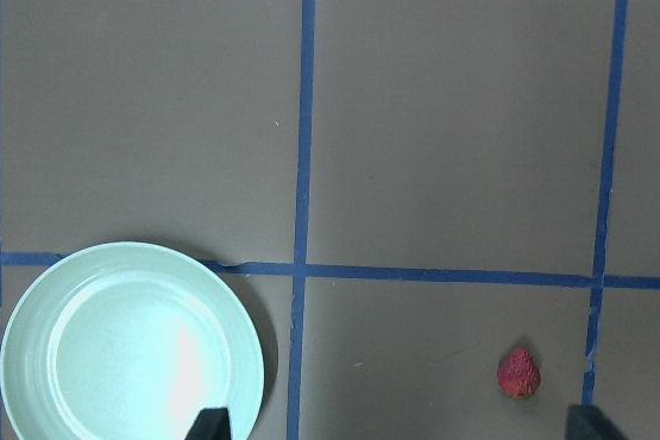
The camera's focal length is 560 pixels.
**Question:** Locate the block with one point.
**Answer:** No block in view, so I can't say.

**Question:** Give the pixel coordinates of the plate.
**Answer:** column 126, row 362

